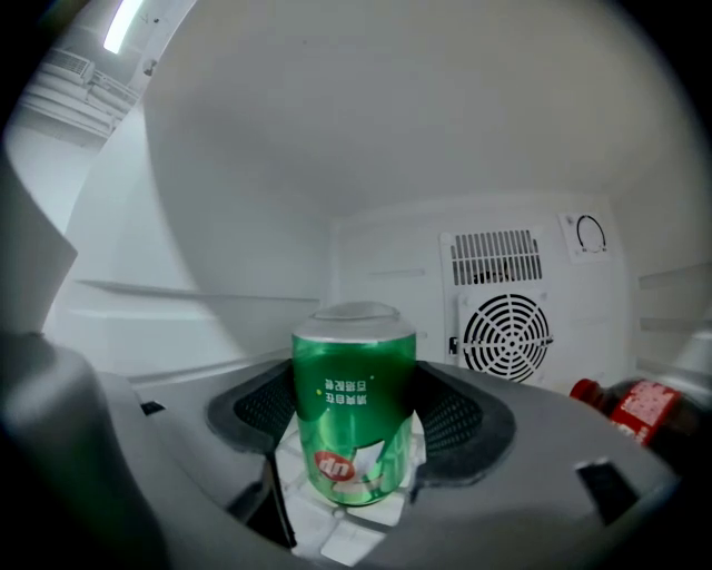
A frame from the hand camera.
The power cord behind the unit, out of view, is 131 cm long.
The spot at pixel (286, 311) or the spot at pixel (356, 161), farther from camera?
The spot at pixel (286, 311)
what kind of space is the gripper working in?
It's inside a white, fridge-like compartment with ridged side walls and vents at the back.
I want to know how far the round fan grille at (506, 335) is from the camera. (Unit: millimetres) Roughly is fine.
Approximately 108mm
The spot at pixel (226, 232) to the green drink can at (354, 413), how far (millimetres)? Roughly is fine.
Approximately 117mm
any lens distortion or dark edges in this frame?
Yes, it's a wide fisheye-style view with curved lines and dark corners.
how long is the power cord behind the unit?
The power cord is 131 cm long.
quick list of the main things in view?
gripper fingers, drink can, bottle with a red cap, vents, ceiling light
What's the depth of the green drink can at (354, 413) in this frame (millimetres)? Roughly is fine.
Approximately 61mm
